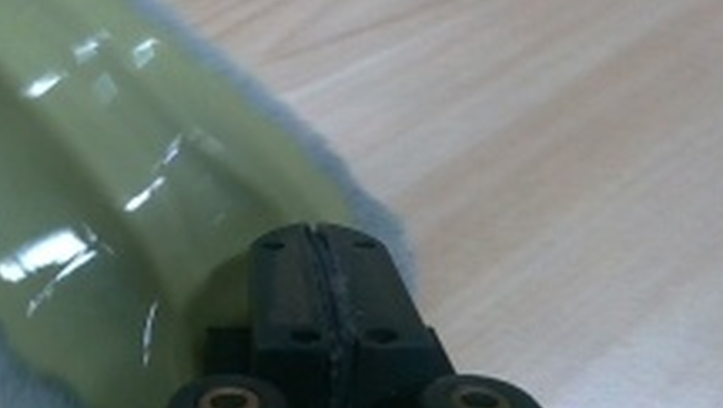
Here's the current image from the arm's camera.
- true distance the point at [1, 302] to the point at [640, 382] (inches): 5.1
- the point at [711, 212] camera distance (inches): 7.4
- sensor-to-point at [600, 155] distance (inches): 7.4
- the point at [282, 366] / the point at [68, 222] distance (inches): 2.9
- true distance the point at [85, 209] to the point at [600, 155] (inches): 4.8
- distance from camera to the point at [640, 382] (inches): 6.3
